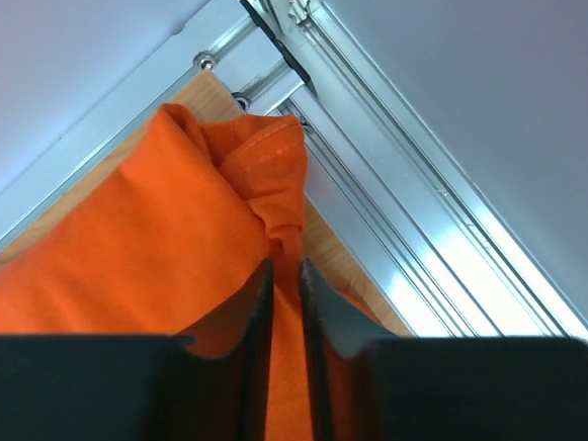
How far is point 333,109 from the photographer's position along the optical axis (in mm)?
197

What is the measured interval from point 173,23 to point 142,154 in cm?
7.0

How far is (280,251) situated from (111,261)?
0.271 ft

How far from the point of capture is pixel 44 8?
0.15 metres

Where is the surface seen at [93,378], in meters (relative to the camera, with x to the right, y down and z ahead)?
(-0.017, 0.013, 0.032)

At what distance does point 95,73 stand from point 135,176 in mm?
56

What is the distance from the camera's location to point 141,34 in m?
0.19

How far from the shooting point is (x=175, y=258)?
0.18 metres

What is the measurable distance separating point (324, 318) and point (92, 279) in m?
0.14

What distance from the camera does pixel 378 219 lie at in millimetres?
192

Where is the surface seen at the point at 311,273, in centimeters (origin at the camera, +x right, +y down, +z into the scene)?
(0.6, 1.8, 13.1)

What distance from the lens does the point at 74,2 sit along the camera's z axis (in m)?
0.15

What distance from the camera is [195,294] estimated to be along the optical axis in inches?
6.91

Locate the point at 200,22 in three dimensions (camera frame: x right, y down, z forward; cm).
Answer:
(-4.7, -10.0, 19.7)

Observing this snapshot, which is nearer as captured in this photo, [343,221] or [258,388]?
[258,388]

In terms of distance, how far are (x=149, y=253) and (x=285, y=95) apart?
102mm

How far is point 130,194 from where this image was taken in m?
0.19

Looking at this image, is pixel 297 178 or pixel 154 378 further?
pixel 297 178

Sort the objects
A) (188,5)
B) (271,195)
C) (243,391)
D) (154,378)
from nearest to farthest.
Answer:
(154,378), (243,391), (271,195), (188,5)

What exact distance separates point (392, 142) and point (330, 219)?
0.05 metres

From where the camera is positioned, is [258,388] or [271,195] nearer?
[258,388]

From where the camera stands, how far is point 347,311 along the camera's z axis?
98mm

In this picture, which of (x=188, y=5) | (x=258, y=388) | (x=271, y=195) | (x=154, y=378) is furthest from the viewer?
(x=188, y=5)
